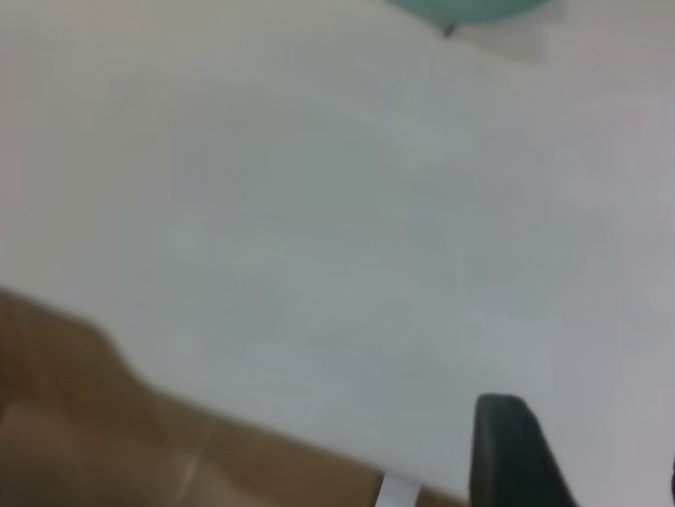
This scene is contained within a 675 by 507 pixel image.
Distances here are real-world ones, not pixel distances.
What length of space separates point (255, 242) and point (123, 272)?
80 mm

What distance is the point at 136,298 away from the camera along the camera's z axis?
41.5cm

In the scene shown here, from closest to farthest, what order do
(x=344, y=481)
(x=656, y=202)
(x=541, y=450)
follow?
(x=541, y=450), (x=344, y=481), (x=656, y=202)

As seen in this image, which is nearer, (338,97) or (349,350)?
(349,350)

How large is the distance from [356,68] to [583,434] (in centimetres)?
26.6

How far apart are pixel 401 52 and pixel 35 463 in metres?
0.34

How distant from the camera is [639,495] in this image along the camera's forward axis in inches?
15.89

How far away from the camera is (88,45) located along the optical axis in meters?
0.47

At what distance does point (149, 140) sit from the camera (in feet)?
1.47

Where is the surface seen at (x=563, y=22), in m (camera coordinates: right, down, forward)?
(0.154, -0.157, 0.502)

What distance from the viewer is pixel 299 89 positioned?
469 millimetres

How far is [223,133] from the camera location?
45.5cm

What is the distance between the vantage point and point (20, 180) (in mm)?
433

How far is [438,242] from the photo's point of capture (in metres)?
0.44

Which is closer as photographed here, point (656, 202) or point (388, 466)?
point (388, 466)

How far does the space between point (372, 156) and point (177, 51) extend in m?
0.15

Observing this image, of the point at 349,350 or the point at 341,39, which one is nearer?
the point at 349,350

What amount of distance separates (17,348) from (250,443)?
0.14 m

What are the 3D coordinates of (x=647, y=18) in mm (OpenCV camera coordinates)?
(213, -162, 508)

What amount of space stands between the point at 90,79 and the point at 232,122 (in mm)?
95

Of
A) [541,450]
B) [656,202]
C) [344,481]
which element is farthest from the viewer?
[656,202]

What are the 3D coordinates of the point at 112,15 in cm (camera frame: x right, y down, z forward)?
(-14.8, -15.7, 47.5)

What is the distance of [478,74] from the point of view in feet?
1.59
